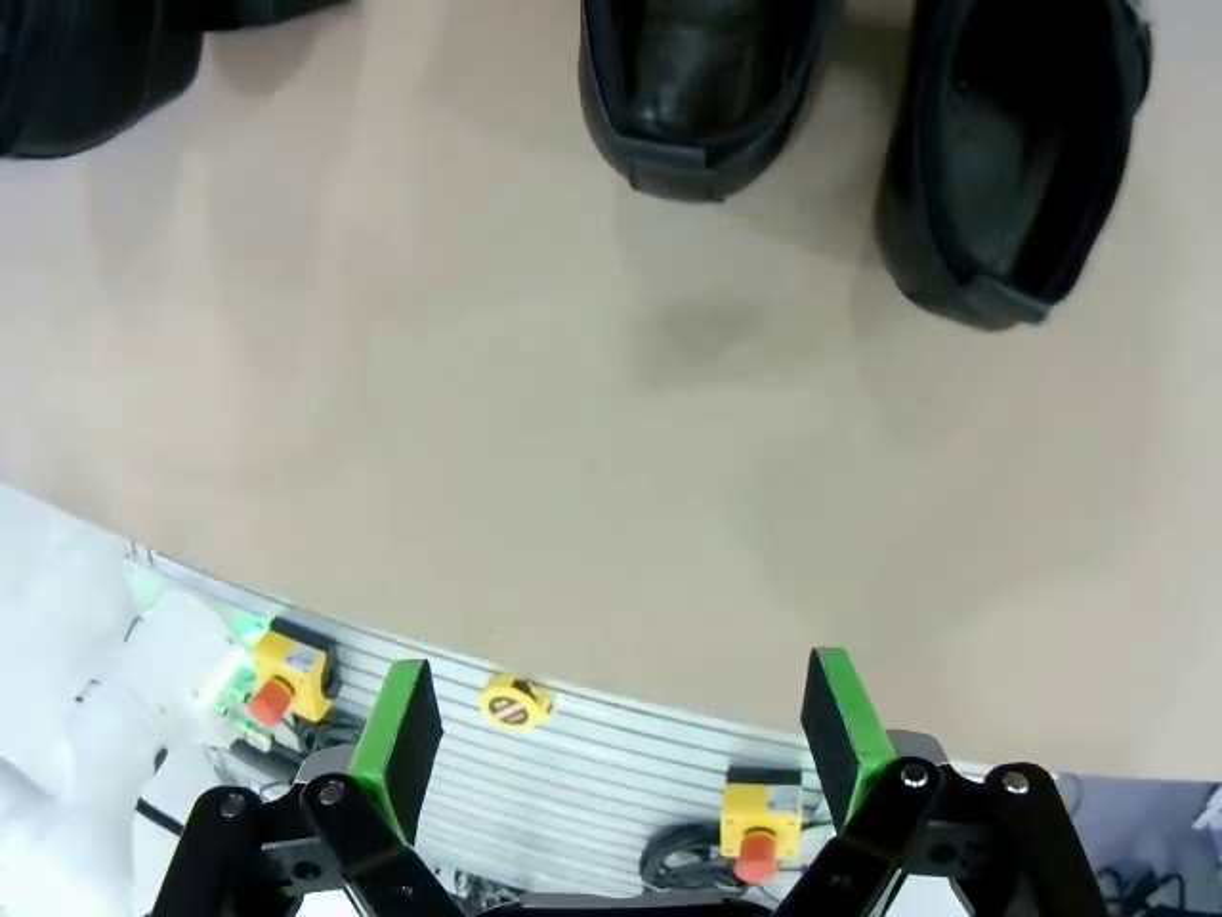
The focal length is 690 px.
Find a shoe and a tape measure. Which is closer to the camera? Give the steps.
Shoe: at (694, 85), depth ≈ 16.8 cm
Tape measure: at (516, 702), depth ≈ 61.1 cm
Comparison: 16.8 < 61.1
Closer to the camera: shoe
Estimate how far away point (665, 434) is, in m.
0.32
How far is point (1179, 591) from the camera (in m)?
0.29
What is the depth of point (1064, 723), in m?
0.35
